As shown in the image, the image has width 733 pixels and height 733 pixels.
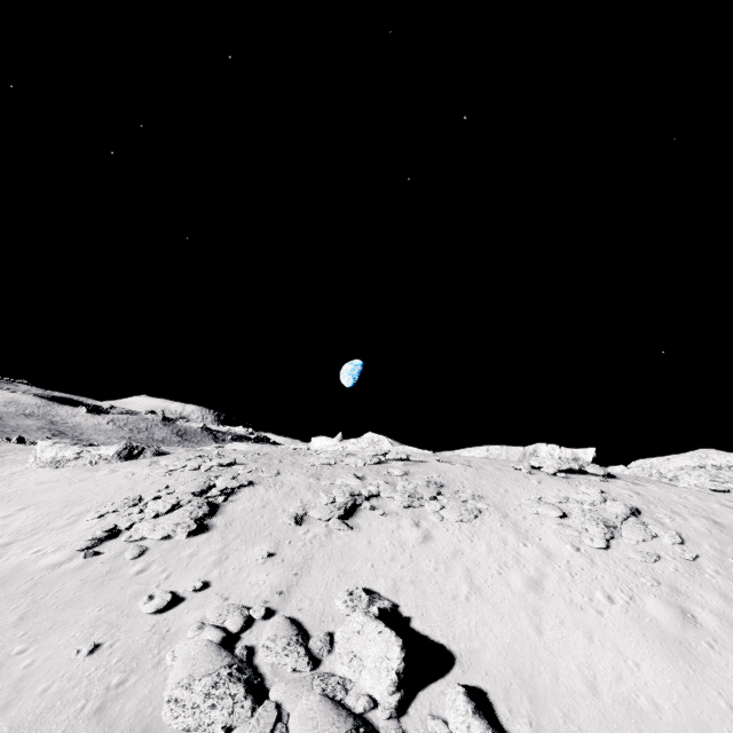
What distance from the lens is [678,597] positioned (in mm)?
13016

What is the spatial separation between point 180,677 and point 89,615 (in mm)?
4747

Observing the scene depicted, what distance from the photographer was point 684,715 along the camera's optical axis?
919cm

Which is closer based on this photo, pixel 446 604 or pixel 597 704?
pixel 597 704

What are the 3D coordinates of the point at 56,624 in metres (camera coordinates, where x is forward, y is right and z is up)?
(11.36, -9.60, -8.00)

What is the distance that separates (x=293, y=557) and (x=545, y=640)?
9191mm

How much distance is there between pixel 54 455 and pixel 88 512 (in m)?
18.7

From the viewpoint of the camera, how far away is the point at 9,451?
146 ft

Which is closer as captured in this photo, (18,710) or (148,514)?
(18,710)

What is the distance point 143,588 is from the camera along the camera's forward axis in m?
13.0

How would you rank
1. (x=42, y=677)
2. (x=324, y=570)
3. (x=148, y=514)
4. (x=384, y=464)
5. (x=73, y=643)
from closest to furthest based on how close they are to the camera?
(x=42, y=677) → (x=73, y=643) → (x=324, y=570) → (x=148, y=514) → (x=384, y=464)

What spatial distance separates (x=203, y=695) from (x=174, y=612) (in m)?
3.80

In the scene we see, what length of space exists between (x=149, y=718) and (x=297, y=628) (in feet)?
13.0

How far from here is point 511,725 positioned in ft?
29.0

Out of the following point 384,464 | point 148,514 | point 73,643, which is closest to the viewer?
point 73,643

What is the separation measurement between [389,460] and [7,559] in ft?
69.6

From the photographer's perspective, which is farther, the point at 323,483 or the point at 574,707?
the point at 323,483

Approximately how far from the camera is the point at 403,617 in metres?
12.0

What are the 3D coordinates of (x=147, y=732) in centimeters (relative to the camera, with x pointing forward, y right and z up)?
(831, -497, -830)

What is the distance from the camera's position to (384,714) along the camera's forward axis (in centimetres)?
874

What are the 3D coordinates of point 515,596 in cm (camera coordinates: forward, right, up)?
(1304, 532, -817)

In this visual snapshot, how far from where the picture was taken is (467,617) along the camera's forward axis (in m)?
12.1

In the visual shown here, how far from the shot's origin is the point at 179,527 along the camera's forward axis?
53.2 ft
